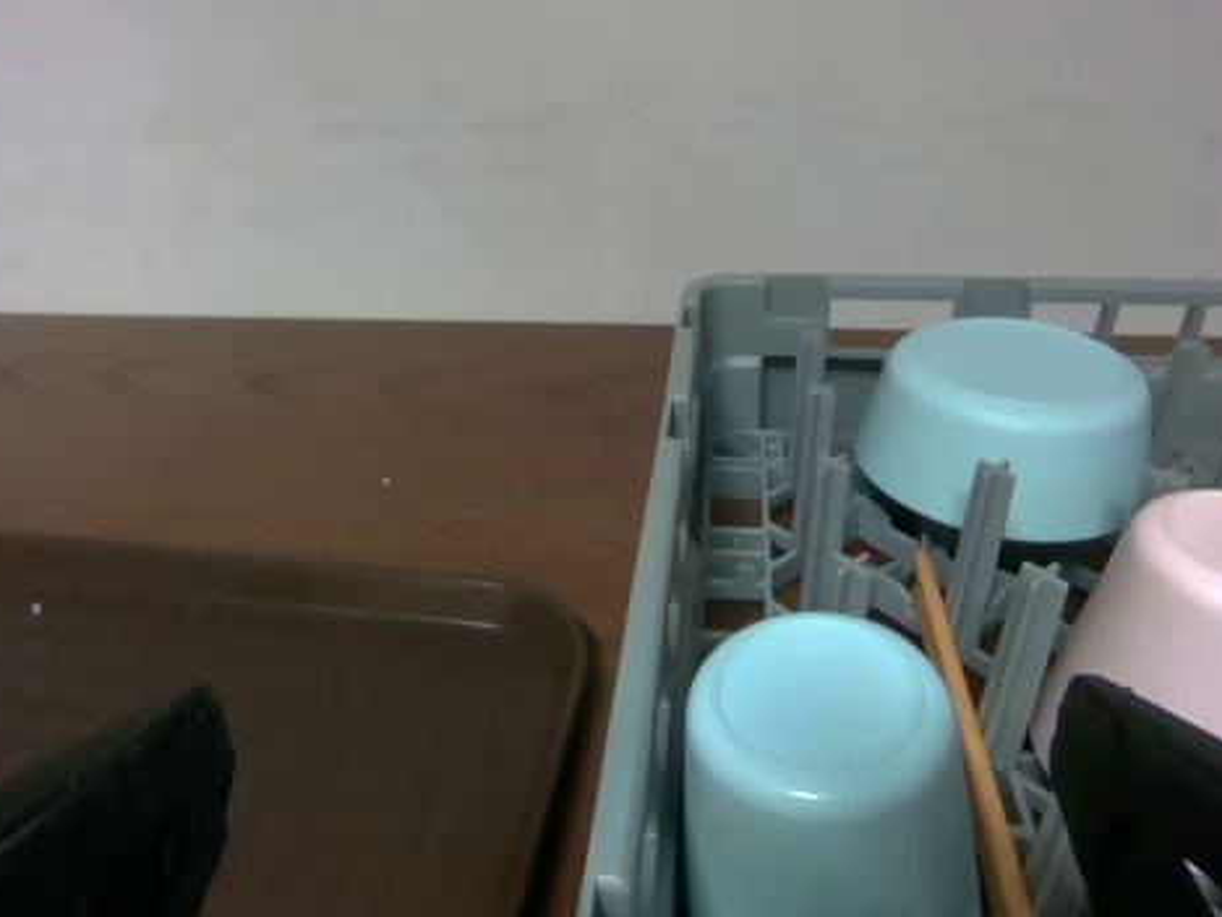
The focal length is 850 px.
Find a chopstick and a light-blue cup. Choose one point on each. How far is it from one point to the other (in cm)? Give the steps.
Chopstick: pixel (998, 852), depth ≈ 23.1 cm
Light-blue cup: pixel (829, 816), depth ≈ 15.7 cm
Offset across the image ≈ 7.8 cm
Depth offset = 23.1 − 15.7 = 7.4 cm
Distance = √(offset across the image² + depth offset²) = √(7.8² + 7.4²) = 10.8 cm
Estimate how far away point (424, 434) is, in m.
0.487
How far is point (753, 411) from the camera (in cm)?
44.1
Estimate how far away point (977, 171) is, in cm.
52.6
